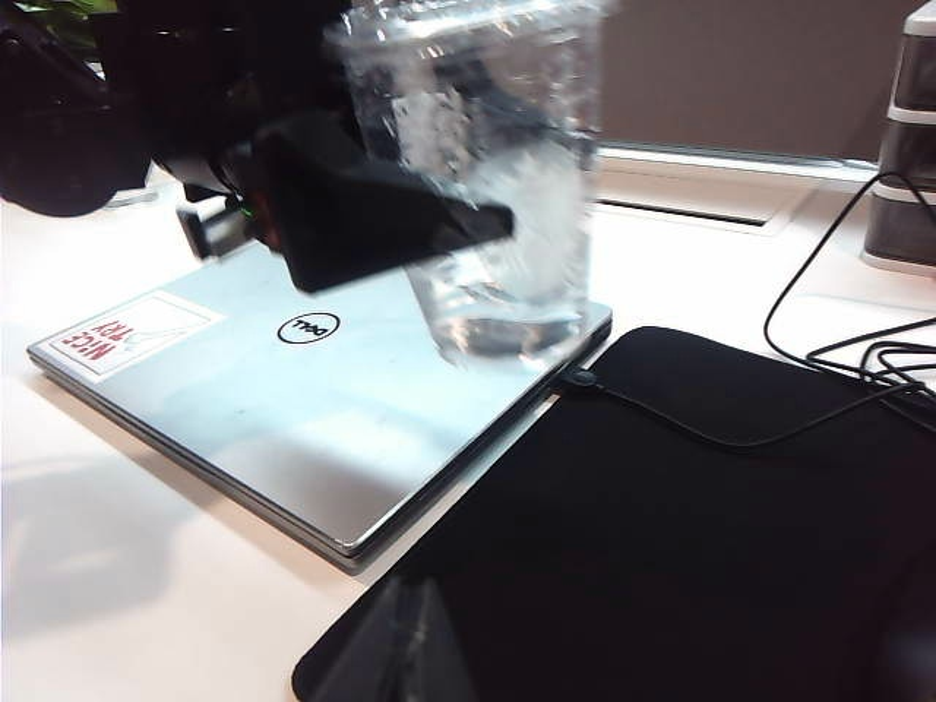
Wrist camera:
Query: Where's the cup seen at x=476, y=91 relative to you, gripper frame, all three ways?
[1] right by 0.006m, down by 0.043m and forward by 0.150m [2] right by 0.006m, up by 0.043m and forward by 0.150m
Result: 2
